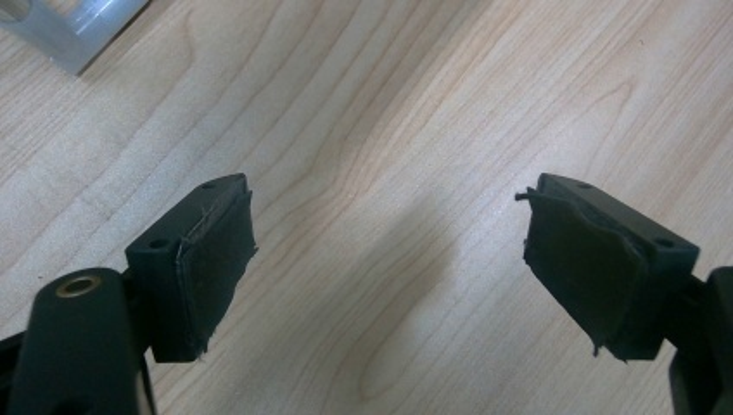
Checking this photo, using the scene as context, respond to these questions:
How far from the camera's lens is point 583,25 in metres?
0.143

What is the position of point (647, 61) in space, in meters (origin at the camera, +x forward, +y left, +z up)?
(0.145, -0.109, 0.057)

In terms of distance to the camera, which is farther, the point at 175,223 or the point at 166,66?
the point at 166,66

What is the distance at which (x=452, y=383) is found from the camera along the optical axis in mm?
127

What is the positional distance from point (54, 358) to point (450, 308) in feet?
0.348

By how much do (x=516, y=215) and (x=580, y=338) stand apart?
49 millimetres

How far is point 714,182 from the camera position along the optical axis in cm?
14.4

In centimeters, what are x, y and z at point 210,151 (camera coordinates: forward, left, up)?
(12.4, 5.2, 1.9)

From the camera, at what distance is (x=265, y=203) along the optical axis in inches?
4.89

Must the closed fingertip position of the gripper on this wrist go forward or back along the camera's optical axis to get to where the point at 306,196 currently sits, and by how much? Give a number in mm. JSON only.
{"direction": "forward", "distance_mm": 18}

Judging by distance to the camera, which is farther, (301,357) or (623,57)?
(623,57)

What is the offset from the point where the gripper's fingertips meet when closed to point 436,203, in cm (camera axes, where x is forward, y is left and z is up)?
(2.3, -2.0, -0.3)

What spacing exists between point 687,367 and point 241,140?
0.399ft

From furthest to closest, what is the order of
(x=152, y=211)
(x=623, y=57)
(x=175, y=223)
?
(x=623, y=57) → (x=152, y=211) → (x=175, y=223)

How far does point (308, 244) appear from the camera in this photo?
0.125 m

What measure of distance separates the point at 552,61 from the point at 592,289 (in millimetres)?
107

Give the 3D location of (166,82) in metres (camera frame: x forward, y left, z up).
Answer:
(0.124, 0.066, 0.042)

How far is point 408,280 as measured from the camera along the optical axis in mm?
128

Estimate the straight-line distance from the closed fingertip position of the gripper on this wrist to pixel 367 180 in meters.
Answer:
0.022

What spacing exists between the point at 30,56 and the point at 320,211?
106mm

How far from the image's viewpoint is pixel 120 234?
0.119 metres

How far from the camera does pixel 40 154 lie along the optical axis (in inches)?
4.65

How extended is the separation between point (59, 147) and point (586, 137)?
182 mm

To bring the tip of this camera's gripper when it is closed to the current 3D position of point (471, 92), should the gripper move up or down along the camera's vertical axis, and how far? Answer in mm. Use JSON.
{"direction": "up", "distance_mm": 37}

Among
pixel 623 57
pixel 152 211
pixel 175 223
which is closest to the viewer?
pixel 175 223

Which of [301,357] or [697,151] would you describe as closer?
[301,357]

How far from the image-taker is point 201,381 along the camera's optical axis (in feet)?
0.386
